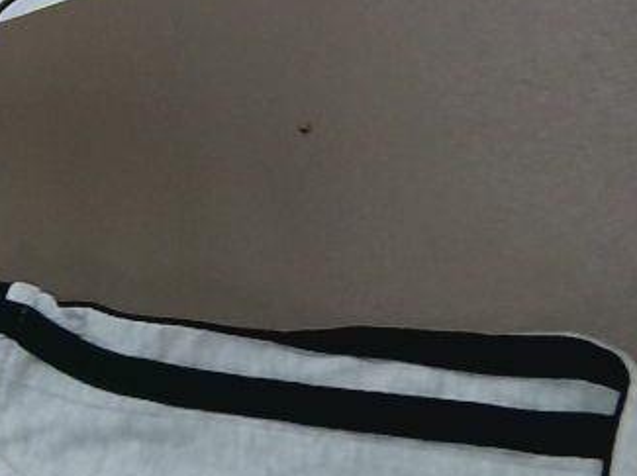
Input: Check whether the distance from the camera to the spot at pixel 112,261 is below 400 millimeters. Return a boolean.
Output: True
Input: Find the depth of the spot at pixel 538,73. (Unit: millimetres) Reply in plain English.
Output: I'd estimate 276 millimeters.
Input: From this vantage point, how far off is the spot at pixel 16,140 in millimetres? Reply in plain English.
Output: Roughly 313 millimeters from the viewpoint.
